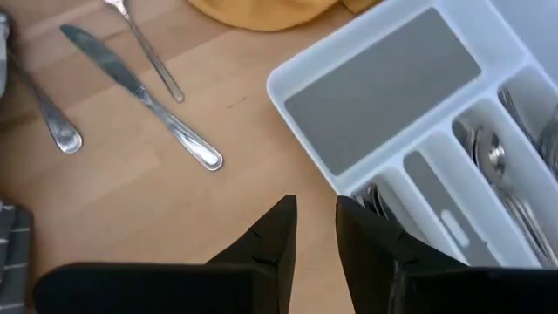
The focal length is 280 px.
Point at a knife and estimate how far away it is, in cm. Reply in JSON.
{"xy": [103, 57], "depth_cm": 28.6}
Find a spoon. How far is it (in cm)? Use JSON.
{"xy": [66, 136], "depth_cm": 27.2}
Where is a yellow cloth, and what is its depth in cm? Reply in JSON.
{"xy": [253, 14], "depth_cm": 29.1}
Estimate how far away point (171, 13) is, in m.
0.299
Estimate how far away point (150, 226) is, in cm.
27.0
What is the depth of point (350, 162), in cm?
28.9
